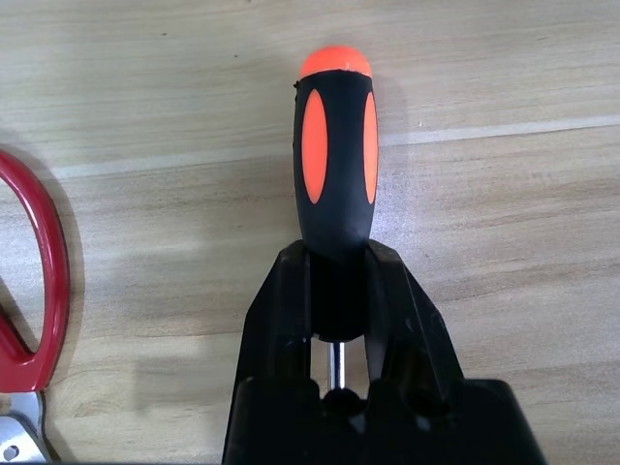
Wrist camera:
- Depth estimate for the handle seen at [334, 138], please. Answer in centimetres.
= 10.0
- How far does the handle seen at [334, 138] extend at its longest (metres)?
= 0.059
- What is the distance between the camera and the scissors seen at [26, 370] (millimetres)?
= 121
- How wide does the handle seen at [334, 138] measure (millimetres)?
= 23
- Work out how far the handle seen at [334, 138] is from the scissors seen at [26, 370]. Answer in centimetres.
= 12.2
